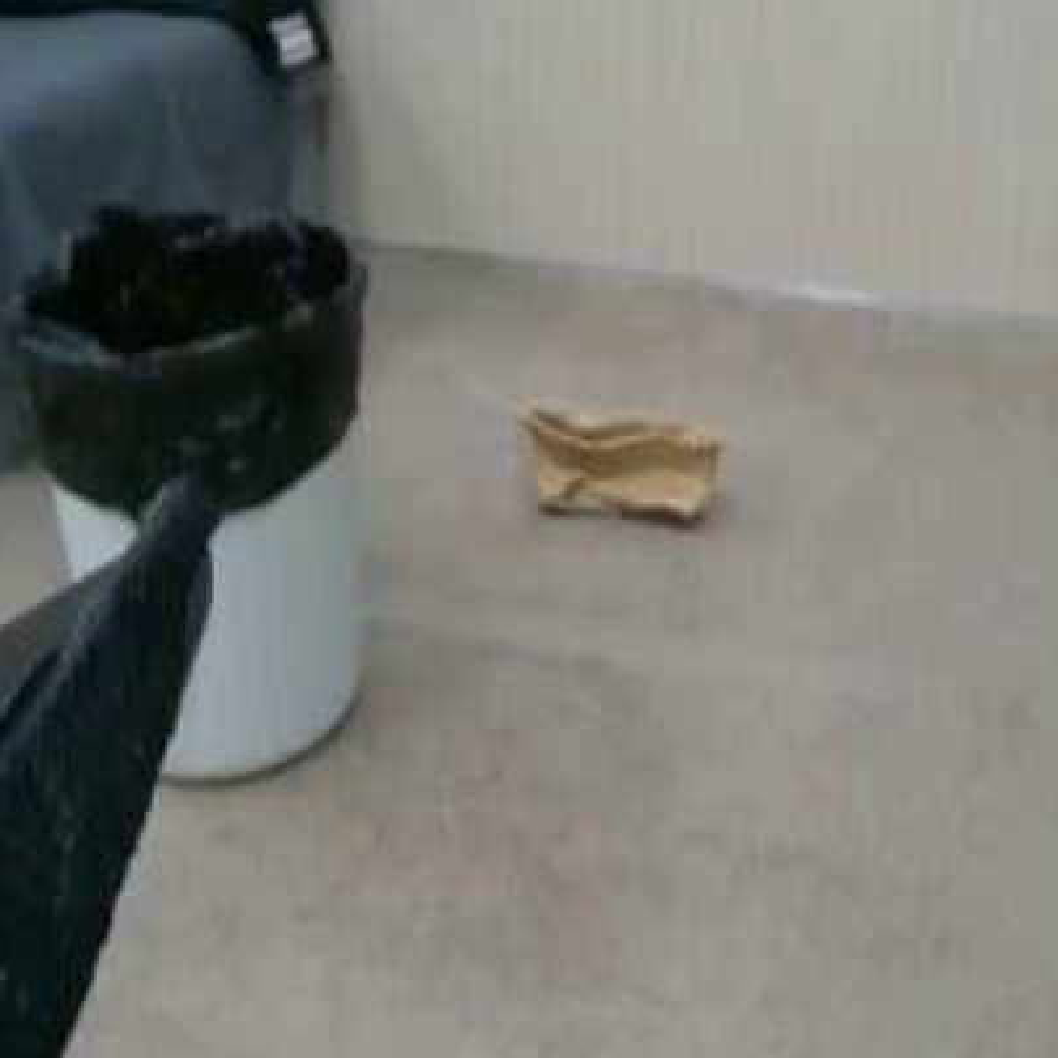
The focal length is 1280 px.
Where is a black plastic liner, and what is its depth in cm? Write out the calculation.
Pixel: (155, 395)
Edges: (19, 355), (356, 375)
Apparent size = sqrt((356 - 19)**2 + (375 - 355)**2) = 338 px
True size ~ 21.2 cm
Distance = focal length * true size / apparent size = 1280 * 21.2 / 338 = 80.3 cm
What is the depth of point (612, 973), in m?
0.783
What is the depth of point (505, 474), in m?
1.336
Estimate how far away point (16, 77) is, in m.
1.294
